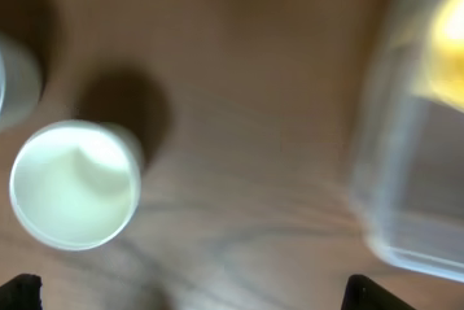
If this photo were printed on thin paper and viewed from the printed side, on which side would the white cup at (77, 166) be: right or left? left
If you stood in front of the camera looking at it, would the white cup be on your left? no
